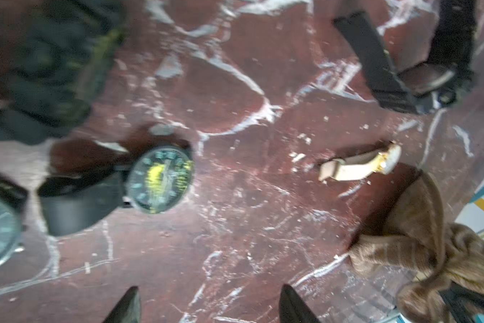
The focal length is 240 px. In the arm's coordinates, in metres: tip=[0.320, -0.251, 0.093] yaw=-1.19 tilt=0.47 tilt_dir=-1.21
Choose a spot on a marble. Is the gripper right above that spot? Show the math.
Marble: at (237, 67)
Where the gripper would land: (163, 205)
Offset right in the picture ≈ 0.055 m
Offset up in the picture ≈ 0.068 m
Picture right, in the arm's axes = (cos(yaw), sin(yaw)) = (cos(-1.19), sin(-1.19)) = (0.372, -0.928)
Picture up, in the arm's axes = (-sin(yaw), cos(yaw)) = (0.928, 0.372)
Move = offset right × picture right + offset up × picture up = 0.055 × (0.372, -0.928) + 0.068 × (0.928, 0.372) = (0.084, -0.026) m
Goal = tip + move = (0.320, -0.251) + (0.084, -0.026) = (0.404, -0.277) m
Length of the move = √(0.084² + (-0.026)²) = 0.088 m
Lined up (within 0.02 m)? 0.088 ≥ 0.02, so no
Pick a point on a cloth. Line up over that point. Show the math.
Cloth: at (441, 250)
Where the gripper would land: (163, 205)
Offset right in the picture ≈ 0.242 m
Offset up in the picture ≈ -0.087 m
Picture right, in the arm's axes = (cos(yaw), sin(yaw)) = (cos(-1.19), sin(-1.19)) = (0.372, -0.928)
Picture up, in the arm's axes = (-sin(yaw), cos(yaw)) = (0.928, 0.372)
Move = offset right × picture right + offset up × picture up = 0.242 × (0.372, -0.928) + (-0.087) × (0.928, 0.372) = (0.009, -0.257) m
Goal = tip + move = (0.320, -0.251) + (0.009, -0.257) = (0.329, -0.508) m
Length of the move = √(0.009² + (-0.257)²) = 0.257 m
Lined up before moving (within 0.02 m)? 0.257 ≥ 0.02, so no
